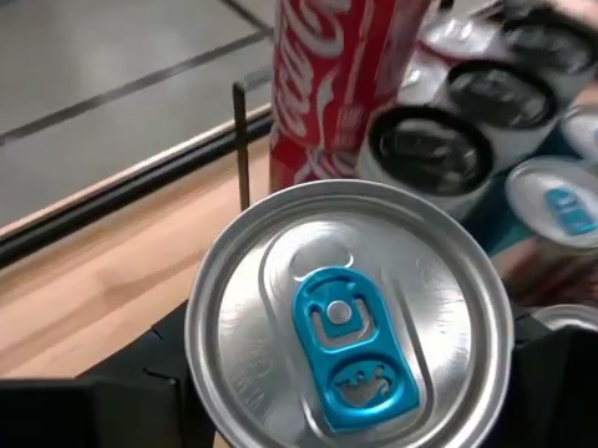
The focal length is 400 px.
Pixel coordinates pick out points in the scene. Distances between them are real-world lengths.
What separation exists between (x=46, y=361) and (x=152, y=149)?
1418 mm

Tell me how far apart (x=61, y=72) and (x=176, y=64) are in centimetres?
54.7

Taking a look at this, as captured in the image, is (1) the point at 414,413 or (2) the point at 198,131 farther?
(2) the point at 198,131

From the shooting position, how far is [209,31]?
212.5cm

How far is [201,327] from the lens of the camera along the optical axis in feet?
0.227

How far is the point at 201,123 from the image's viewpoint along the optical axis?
67.28 inches

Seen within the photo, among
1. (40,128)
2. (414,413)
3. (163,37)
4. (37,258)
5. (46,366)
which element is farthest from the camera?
(163,37)

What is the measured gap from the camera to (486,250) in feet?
0.715

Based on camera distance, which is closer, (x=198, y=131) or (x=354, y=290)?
(x=354, y=290)

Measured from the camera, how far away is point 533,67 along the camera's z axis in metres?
0.220

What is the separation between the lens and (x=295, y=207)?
0.083 meters

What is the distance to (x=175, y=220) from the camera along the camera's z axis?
385mm

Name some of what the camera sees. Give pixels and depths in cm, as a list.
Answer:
- tall red can [333,75]: 17.4 cm

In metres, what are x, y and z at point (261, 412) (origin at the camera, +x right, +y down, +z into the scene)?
(-0.006, 0.030, 0.064)

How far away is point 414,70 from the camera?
10.54 inches

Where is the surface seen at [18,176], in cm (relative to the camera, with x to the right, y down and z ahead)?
(-108.4, -18.6, 146.5)

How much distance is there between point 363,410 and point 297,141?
0.167 m

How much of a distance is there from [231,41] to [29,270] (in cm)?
201.1
